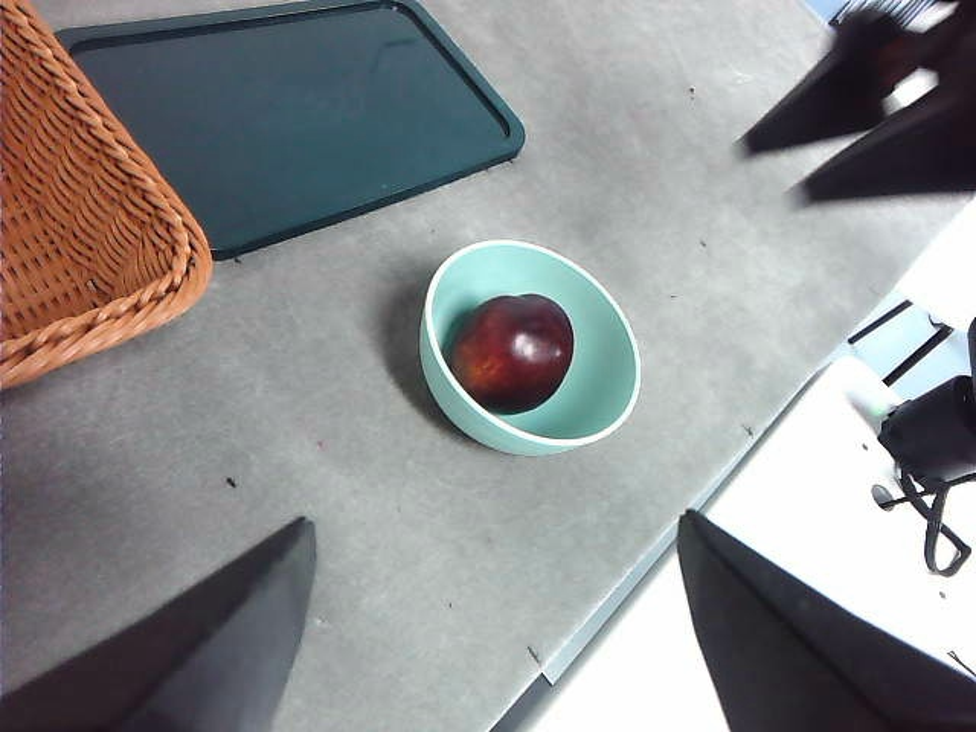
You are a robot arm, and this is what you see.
The bowl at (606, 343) is at a depth of 38.8 centimetres.
The arm's lateral step to align the jaws with the plum is 0.6 centimetres right.
The arm's lateral step to align the jaws with the bowl is 5.9 centimetres right.
In the pointing direction, the distance still to close between the jaws and the plum is 22.0 centimetres.
